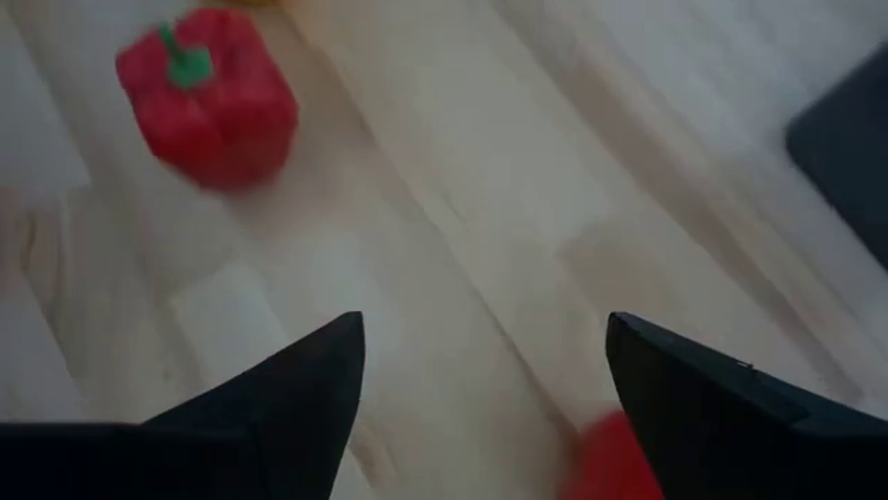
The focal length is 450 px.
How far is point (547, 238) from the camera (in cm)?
24.3
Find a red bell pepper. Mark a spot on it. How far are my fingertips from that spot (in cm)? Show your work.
Where the fingertips would meet: pixel (491, 329), depth ≈ 10.9 cm
Red bell pepper: pixel (201, 81), depth ≈ 18.2 cm
Forward = object depth − fingertip depth = 18.2 − 10.9 = 7.3 cm
Right of the fingertips ≈ -11.0 cm
Down from the fingertips ≈ -8.8 cm
Distance = √(forward² + right² + down²) = √(7.3² + (-11.0)² + (-8.8)²) = 15.9 cm
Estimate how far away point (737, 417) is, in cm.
6.6
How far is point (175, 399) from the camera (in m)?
0.211
